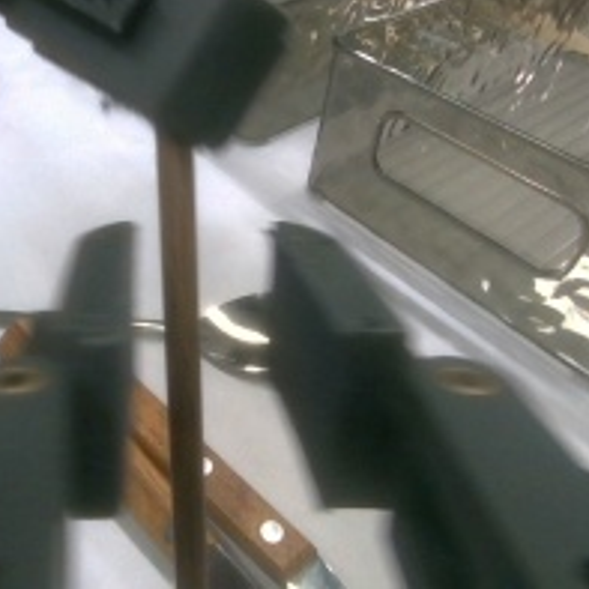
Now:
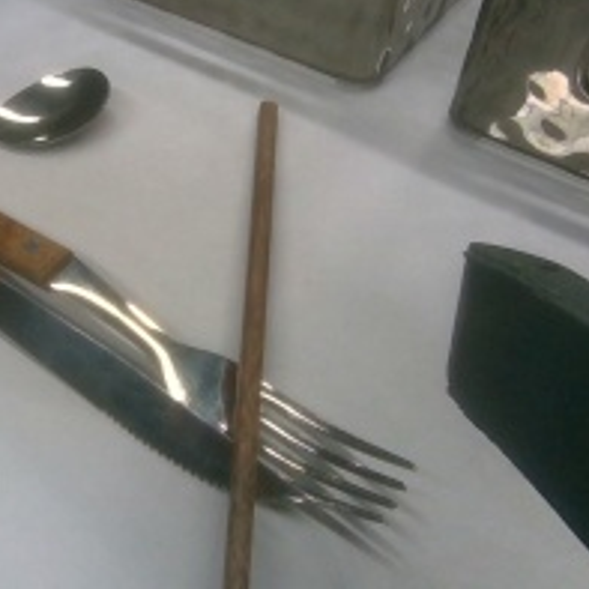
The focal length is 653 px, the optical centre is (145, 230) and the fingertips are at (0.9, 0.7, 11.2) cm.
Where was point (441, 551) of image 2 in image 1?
out of view
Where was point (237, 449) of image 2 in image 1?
out of view
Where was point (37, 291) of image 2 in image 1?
[270, 586]
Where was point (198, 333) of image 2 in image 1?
out of view
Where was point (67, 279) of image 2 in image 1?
[308, 583]
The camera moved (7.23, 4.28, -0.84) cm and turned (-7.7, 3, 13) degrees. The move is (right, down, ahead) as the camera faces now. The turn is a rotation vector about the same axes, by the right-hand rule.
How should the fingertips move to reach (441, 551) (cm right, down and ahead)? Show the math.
In image 1: out of view, so can't triangulate
Estimated depth ~ 14.7 cm
Right of the camera = (x - centre x) * depth / focal length = (441 - 145) * 14.7 / 653 = 6.7 cm
Down from the camera = (y - centre y) * depth / focal length = (551 - 230) * 14.7 / 653 = 7.2 cm
From the fingertips = (right, down, depth) - fingertips = (6.7, 7.2, 14.7) - (0.9, 0.7, 11.2) = (5.8, 6.5, 3.5) cm
Would the fingertips close on that exact spot? no
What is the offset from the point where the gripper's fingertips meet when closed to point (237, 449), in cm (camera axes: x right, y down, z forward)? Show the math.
In image 1: out of view, so can't triangulate
Estimated depth ~ 16.0 cm
Right of the camera = (x - centre x) * depth / focal length = (237 - 145) * 16.0 / 653 = 2.3 cm
Down from the camera = (y - centre y) * depth / focal length = (449 - 230) * 16.0 / 653 = 5.4 cm
From the fingertips = (right, down, depth) - fingertips = (2.3, 5.4, 16.0) - (0.9, 0.7, 11.2) = (1.4, 4.7, 4.8) cm
Would the fingertips close on that exact spot? no
